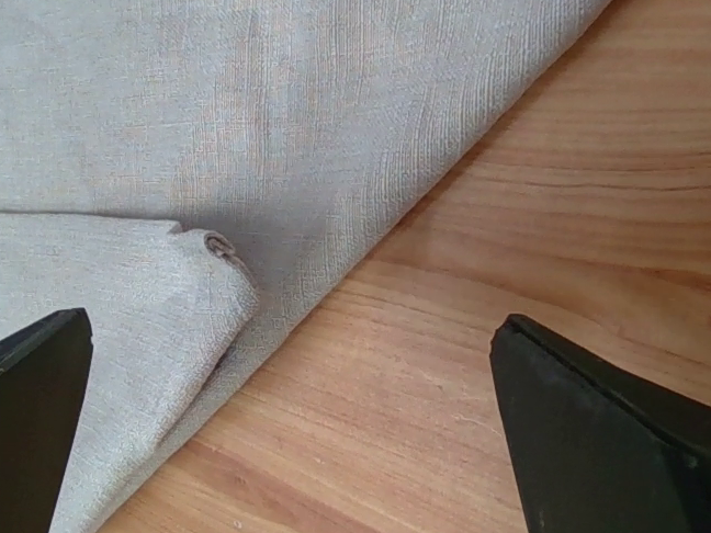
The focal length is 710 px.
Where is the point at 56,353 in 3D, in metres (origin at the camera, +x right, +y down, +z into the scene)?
(-0.055, 0.016, 0.126)

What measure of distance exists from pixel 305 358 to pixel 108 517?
12.0cm

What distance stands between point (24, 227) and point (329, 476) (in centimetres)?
16.2

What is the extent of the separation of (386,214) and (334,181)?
19mm

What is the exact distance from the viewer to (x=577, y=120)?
17.3 cm

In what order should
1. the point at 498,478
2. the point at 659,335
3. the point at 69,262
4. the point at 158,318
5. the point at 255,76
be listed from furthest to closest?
1. the point at 69,262
2. the point at 158,318
3. the point at 255,76
4. the point at 498,478
5. the point at 659,335

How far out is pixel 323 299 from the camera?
0.704 feet

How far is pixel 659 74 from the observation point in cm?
16.4

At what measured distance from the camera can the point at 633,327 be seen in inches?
6.79

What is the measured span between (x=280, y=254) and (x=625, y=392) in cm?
13.4

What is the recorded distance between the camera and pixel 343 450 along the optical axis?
216 mm

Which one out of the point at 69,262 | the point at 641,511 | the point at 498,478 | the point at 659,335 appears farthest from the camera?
the point at 69,262

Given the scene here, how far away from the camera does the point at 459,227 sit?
0.626ft

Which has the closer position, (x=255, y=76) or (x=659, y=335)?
(x=659, y=335)

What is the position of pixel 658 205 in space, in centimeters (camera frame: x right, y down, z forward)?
(6.8, -1.4, 16.7)

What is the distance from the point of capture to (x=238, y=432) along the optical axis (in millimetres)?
236

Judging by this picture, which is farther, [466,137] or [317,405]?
[317,405]

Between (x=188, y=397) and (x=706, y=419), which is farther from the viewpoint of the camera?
(x=188, y=397)

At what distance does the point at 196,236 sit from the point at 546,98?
111 mm

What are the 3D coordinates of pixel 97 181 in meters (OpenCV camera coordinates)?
(-0.097, -0.032, 0.256)

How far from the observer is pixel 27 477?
4.40 inches

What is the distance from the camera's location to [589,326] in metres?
0.177

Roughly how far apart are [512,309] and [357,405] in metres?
0.056
